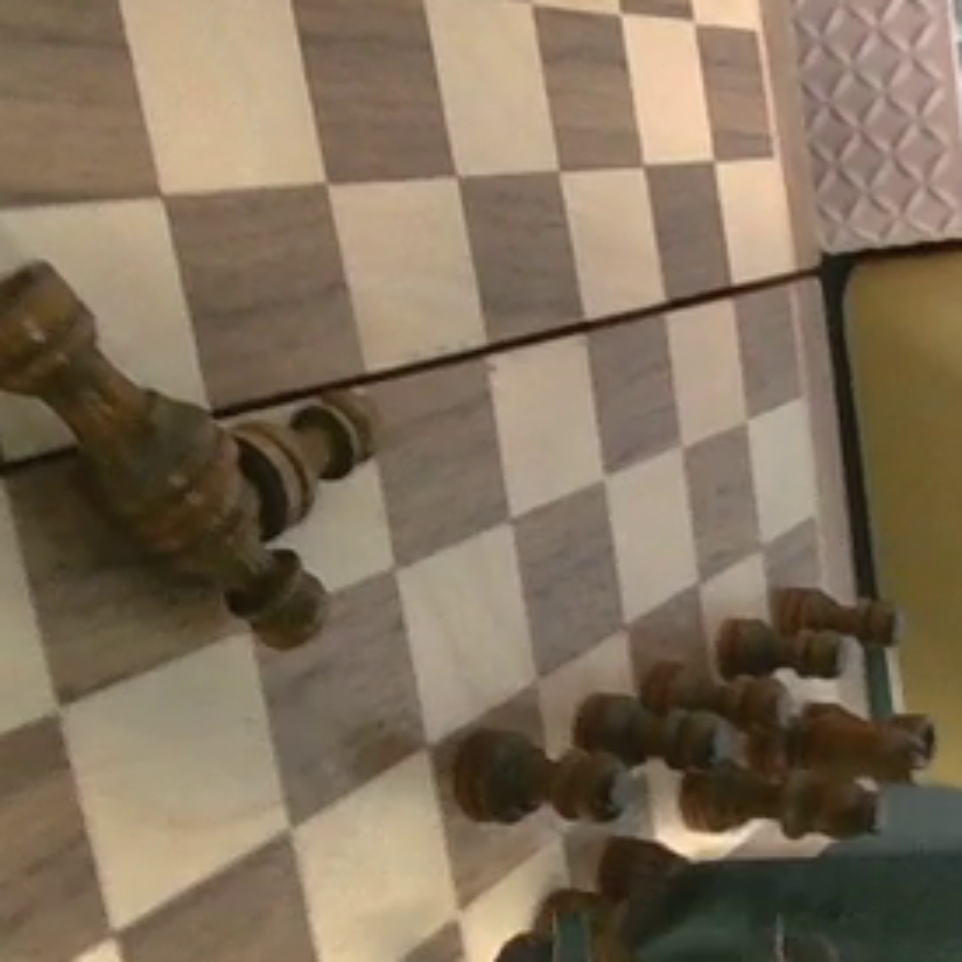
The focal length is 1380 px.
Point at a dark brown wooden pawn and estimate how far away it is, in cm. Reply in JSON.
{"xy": [498, 774], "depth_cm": 22.3}
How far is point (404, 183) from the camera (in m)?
0.216
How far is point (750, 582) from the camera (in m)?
0.316
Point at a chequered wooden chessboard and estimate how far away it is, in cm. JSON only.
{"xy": [22, 897], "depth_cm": 15.8}
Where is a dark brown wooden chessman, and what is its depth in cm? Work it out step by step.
Position in the image: (162, 467)
Opposite edges: (105, 506), (202, 410)
Size in pixels = √((202 - 105)² + (506 - 410)²) = 136 px
Real size ≈ 1.6 cm
Distance from the camera = focal length × real size / size in pixels = 1380 × 1.6 / 136 = 16.2 cm
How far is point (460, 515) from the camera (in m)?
0.226
